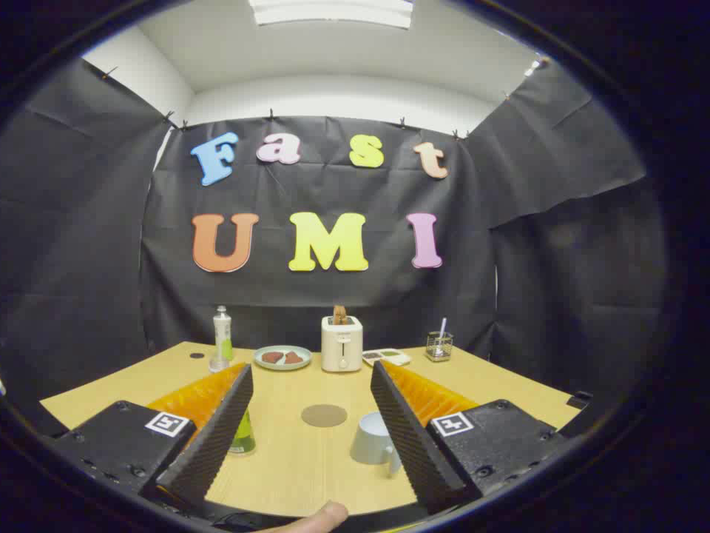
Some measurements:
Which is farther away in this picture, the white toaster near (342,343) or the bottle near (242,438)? the white toaster
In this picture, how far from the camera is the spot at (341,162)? 114.3 cm
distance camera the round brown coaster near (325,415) 40.1 cm
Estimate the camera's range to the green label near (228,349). 69.3 cm
